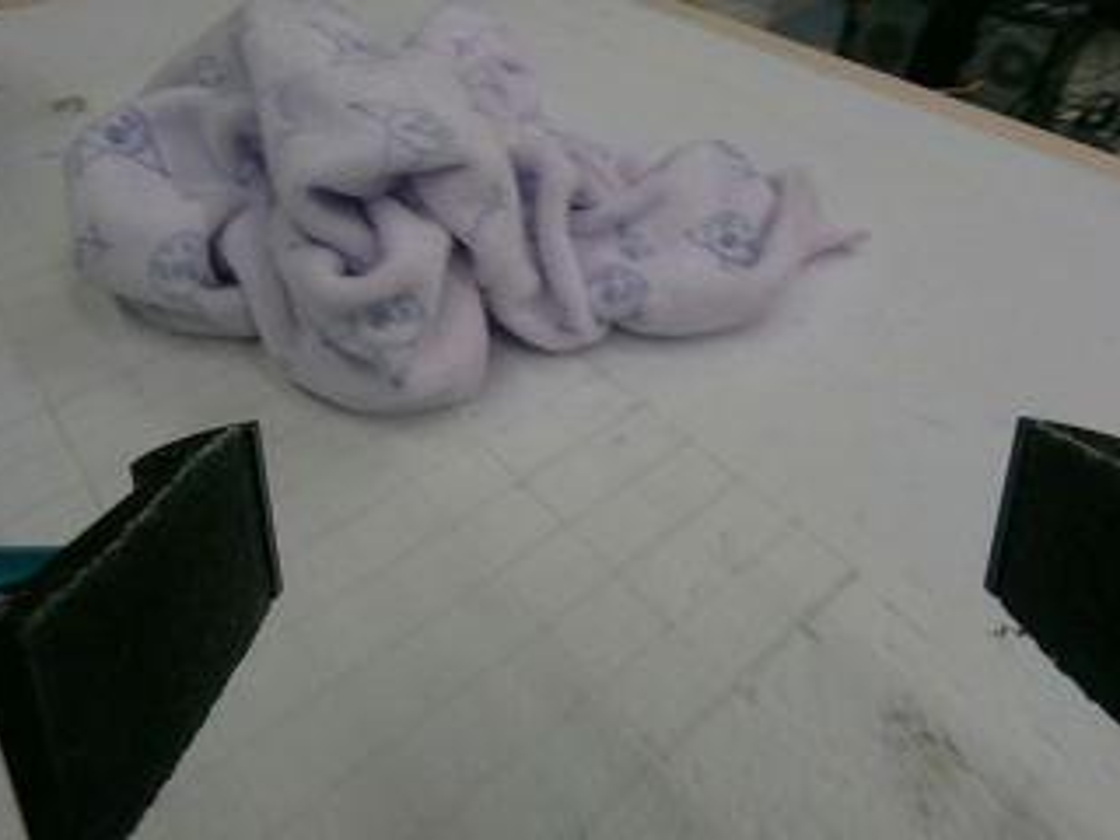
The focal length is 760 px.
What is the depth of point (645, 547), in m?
0.199
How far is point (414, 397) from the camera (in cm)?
21.9
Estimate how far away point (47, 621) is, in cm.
5.6
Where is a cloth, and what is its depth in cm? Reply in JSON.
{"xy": [341, 201], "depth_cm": 21.3}
